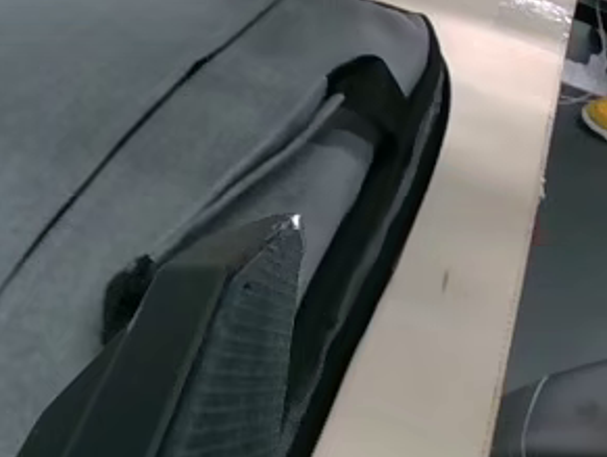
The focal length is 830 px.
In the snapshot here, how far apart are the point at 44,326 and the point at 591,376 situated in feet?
1.06

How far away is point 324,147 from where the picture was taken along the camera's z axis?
1.084 ft

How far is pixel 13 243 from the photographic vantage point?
29.1 centimetres

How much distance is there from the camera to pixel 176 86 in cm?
35.4

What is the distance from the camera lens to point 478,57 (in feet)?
1.36

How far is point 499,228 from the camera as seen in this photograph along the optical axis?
1.122 ft

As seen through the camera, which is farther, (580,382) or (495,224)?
(580,382)

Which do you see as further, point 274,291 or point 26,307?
point 26,307

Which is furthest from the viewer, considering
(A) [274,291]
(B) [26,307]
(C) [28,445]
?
(B) [26,307]

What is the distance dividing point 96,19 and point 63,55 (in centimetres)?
2.9

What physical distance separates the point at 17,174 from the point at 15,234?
1.17 inches

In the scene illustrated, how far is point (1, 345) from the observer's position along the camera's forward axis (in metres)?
0.27

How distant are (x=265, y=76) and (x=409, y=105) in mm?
63

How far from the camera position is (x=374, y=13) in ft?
1.31

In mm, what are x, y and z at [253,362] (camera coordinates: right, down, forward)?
(-4, 13, 82)

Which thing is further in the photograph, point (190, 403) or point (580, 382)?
point (580, 382)

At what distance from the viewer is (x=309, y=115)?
0.34 meters

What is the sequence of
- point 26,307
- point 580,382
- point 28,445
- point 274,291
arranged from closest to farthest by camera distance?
point 28,445 → point 274,291 → point 26,307 → point 580,382

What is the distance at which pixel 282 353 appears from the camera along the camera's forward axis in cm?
9.5

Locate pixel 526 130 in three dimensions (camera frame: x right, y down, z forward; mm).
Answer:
(106, -46, 381)

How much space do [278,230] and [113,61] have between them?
28.6cm

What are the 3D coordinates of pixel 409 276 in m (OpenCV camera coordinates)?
(0.042, 0.019, 0.322)

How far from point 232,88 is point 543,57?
0.17 meters
